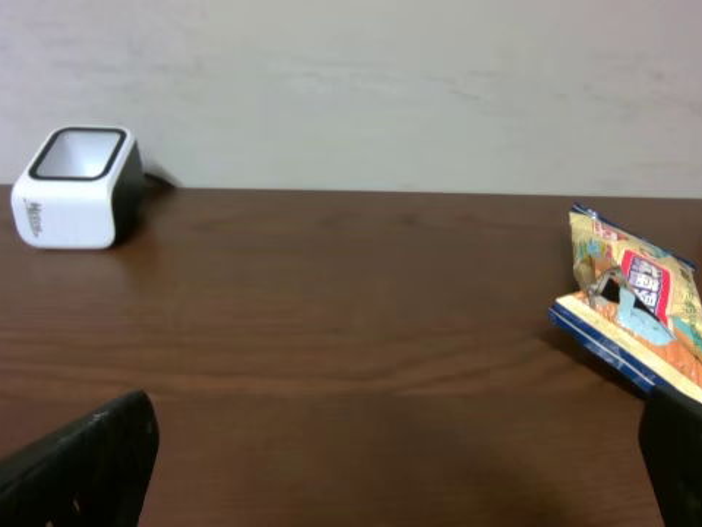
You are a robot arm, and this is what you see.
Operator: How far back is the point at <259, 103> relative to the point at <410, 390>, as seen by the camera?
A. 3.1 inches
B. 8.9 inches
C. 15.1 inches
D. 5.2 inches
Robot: B
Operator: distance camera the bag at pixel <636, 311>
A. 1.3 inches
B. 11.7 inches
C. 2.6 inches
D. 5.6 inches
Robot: B
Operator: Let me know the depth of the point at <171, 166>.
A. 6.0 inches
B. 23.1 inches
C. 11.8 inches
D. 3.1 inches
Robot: B
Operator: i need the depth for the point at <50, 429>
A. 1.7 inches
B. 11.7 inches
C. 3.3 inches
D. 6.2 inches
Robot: B
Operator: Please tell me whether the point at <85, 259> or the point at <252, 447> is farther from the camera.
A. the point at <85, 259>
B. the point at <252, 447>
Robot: A
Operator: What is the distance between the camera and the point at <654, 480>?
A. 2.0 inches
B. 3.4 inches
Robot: B
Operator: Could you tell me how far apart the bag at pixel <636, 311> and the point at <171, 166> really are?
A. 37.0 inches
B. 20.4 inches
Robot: B
